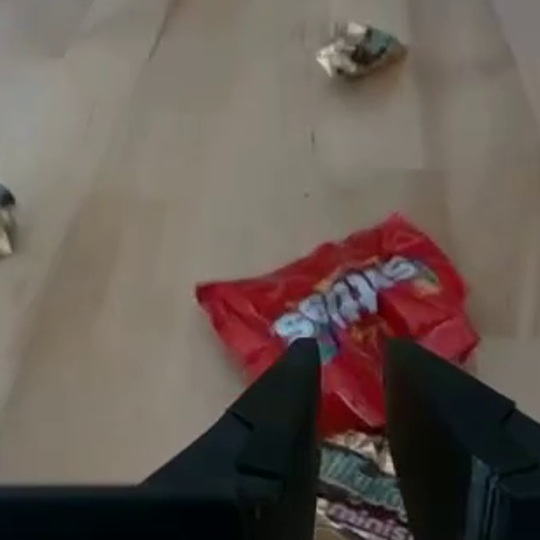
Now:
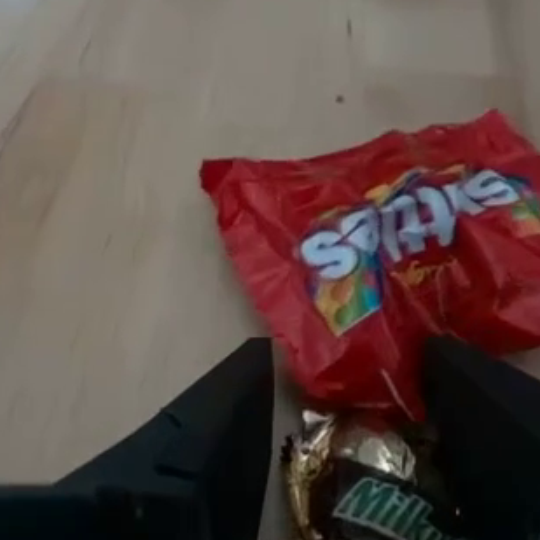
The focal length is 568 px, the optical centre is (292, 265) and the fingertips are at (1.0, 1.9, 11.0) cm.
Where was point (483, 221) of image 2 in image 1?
[396, 291]
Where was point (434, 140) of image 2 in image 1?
[355, 243]
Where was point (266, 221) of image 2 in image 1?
[246, 315]
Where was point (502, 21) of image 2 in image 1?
[431, 124]
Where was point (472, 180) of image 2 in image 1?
[387, 265]
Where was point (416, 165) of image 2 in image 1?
[345, 261]
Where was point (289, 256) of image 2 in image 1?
[266, 333]
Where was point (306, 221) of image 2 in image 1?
[275, 309]
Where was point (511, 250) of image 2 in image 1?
[418, 307]
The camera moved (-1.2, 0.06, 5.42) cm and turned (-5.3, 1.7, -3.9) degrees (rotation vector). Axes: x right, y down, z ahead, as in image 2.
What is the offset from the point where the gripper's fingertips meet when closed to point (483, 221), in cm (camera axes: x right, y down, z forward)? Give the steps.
Same point in image 1: (396, 291)
Lens distortion: small
With the camera's turn undone = (396, 291) rotated by (5.3, -1.7, 3.9) degrees = (378, 245)
Parallax in x = 378 - 483 = -105 px
Pixels from centre = 378 - 292 = 86 px
Depth = (focal length * move right - pixels from centre * move ahead) / parallax = (568 * (-1.2) - 86 * 5.42) / (-105) = (-681.6 - 466.12) / (-105) = -1147.72 / (-105) = 10.9 cm
Right of the camera = (x - centre x) * depth / focal length = (483 - 292) * 10.9 / 568 = 3.7 cm
Down from the camera = (y - centre y) * depth / focal length = (221 - 265) * 10.9 / 568 = -0.8 cm
Offset = (right, down, depth) - fingertips = (3.7, -0.8, 10.9) - (1.0, 1.9, 11.0) = (2.7, -2.7, -0.1) cm
Between the fingers? no
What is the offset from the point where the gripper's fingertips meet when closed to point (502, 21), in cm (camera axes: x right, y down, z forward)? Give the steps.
Same point in image 1: (431, 124)
Lens distortion: small
With the camera's turn undone = (431, 124) rotated by (5.3, -1.7, 3.9) degrees = (428, 78)
Parallax in x = 428 - 502 = -74 px
Pixels from centre = 428 - 292 = 136 px
Depth = (focal length * move right - pixels from centre * move ahead) / parallax = (568 * (-1.2) - 136 * 5.42) / (-74) = (-681.6 - 737.12) / (-74) = -1418.72 / (-74) = 19.2 cm
Right of the camera = (x - centre x) * depth / focal length = (502 - 292) * 19.2 / 568 = 7.1 cm
Down from the camera = (y - centre y) * depth / focal length = (21 - 265) * 19.2 / 568 = -8.2 cm
Offset = (right, down, depth) - fingertips = (7.1, -8.2, 19.2) - (1.0, 1.9, 11.0) = (6.1, -10.1, 8.2) cm
Between the fingers? no
